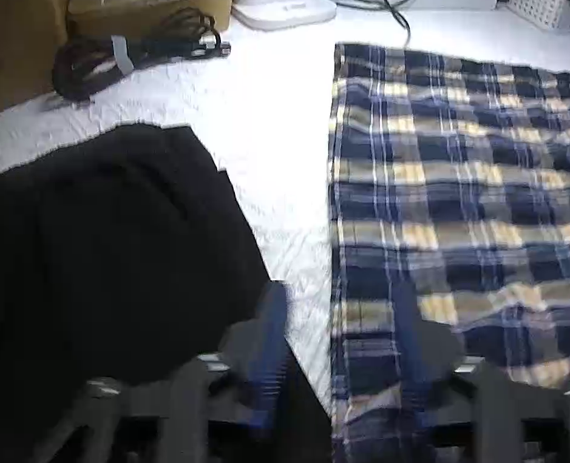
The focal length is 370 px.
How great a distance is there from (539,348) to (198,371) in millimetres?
132

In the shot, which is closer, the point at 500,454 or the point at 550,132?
the point at 500,454

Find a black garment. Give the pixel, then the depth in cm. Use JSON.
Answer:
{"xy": [41, 253], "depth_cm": 15.8}

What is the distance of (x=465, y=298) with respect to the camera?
148 millimetres

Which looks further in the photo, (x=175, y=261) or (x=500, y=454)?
(x=175, y=261)

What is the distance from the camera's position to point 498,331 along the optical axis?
133mm

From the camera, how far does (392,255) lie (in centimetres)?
16.6

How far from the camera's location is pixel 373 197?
19.1 centimetres

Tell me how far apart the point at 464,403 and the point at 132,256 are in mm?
143

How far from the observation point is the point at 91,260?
157 mm

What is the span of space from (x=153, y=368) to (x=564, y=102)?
0.339 m

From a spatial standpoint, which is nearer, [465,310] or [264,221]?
[465,310]

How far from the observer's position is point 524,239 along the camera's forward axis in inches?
6.40

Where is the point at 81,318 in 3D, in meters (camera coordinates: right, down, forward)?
(-0.090, 0.039, 0.144)

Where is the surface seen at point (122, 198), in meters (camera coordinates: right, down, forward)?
(-0.080, -0.014, 0.171)

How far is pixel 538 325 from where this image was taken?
0.428 ft

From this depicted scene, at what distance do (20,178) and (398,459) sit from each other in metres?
0.237

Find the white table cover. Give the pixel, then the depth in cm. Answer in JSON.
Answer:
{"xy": [272, 113], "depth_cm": 24.2}

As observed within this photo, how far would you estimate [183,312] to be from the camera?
149mm

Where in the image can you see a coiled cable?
(132,59)
